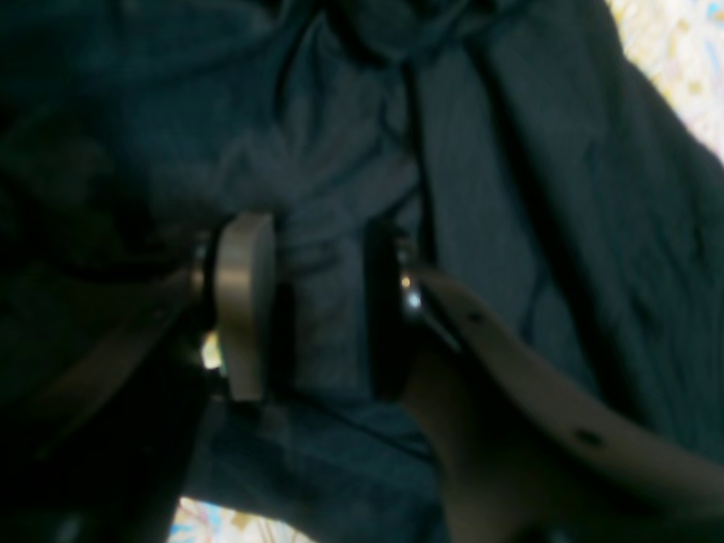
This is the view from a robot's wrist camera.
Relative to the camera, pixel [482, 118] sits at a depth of 18 cm.
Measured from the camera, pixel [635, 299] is 21 cm away.
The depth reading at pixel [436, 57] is 18 cm.
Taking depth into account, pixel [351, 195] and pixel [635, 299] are 14 cm apart.
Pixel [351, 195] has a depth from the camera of 17 cm.
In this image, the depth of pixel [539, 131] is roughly 18 cm.
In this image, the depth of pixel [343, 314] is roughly 16 cm.
